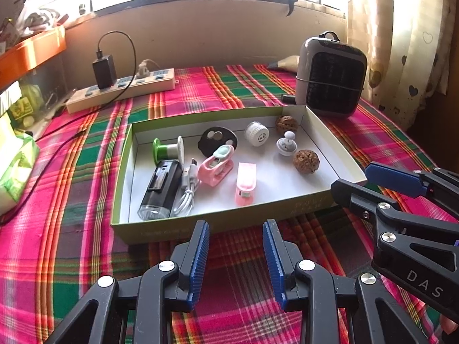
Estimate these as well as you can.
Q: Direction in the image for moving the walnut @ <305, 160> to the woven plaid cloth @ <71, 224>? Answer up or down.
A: down
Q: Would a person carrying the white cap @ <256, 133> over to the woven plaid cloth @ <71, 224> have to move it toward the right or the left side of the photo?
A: left
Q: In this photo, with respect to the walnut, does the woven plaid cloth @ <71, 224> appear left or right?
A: left
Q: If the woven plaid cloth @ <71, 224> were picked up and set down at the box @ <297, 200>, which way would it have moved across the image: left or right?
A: right
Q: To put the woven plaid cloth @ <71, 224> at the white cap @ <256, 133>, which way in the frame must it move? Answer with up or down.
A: up
